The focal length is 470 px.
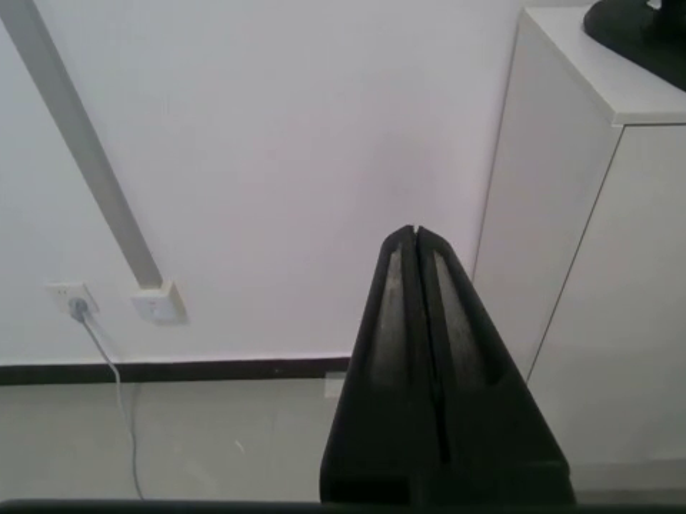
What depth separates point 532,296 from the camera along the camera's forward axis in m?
0.590

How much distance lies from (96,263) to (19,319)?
0.277 m

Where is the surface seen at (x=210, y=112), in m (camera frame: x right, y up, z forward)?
(-0.193, 0.212, 0.704)

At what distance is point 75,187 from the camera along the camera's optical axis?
79.7 centimetres

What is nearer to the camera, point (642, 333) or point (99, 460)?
point (642, 333)

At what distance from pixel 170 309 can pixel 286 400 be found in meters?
0.353

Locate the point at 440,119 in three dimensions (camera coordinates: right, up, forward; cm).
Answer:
(14.7, 20.7, 69.6)

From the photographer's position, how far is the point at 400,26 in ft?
2.023

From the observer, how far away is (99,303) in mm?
995

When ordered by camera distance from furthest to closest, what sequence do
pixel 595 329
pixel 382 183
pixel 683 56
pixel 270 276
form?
pixel 270 276 → pixel 382 183 → pixel 595 329 → pixel 683 56

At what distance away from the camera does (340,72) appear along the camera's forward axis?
2.161ft

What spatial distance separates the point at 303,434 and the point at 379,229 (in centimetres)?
53.1

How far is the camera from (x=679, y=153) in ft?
1.233

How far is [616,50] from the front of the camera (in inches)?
18.04

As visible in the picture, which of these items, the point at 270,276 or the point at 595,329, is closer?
the point at 595,329

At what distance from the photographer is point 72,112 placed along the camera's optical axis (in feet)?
2.310

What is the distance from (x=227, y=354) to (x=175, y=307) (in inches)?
8.21

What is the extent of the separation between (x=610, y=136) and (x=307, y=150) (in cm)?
46.4

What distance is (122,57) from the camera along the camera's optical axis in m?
0.658

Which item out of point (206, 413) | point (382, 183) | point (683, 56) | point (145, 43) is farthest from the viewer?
point (206, 413)

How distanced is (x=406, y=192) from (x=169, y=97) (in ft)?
1.269

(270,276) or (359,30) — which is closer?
(359,30)

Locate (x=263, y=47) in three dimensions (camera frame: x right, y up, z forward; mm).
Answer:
(-106, 281, 641)
